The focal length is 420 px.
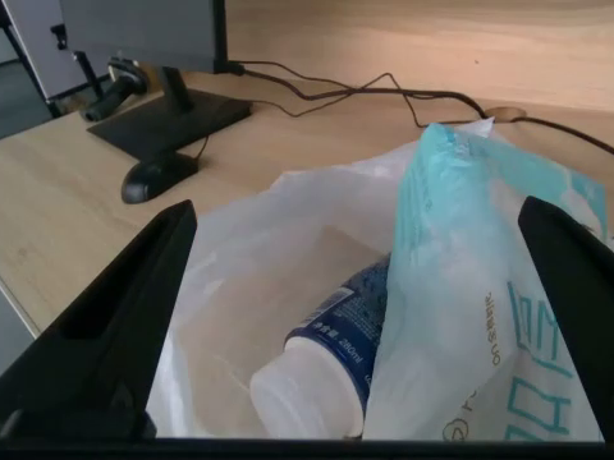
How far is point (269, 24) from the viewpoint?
25.57 inches

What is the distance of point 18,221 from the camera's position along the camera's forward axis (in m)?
0.48

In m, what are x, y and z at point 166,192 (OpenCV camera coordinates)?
(-0.155, -0.042, 0.473)

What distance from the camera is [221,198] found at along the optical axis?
441 millimetres

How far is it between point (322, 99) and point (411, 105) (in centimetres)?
13.9

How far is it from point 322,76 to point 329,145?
0.21m

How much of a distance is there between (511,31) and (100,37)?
559mm

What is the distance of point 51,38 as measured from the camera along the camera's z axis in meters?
1.06

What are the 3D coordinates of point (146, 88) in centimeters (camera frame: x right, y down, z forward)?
(-31.6, -27.9, 83.8)

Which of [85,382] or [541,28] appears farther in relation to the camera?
[541,28]

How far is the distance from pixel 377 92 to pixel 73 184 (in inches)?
16.27

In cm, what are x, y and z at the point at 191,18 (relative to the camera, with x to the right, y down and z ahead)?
(-11.2, -20.6, 41.0)

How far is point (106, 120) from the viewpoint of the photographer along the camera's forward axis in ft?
2.34

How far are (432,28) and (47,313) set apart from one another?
488 millimetres

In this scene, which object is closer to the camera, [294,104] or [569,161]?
[569,161]

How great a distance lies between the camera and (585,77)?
402 millimetres

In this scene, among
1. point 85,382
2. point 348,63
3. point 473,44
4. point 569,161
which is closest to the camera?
point 85,382

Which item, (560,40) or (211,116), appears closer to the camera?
(560,40)

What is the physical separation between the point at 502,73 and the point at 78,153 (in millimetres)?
590

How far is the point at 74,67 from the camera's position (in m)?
1.13

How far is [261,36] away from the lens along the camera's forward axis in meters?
0.68

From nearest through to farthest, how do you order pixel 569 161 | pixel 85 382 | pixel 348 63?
pixel 85 382
pixel 569 161
pixel 348 63

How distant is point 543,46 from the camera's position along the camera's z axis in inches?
16.25
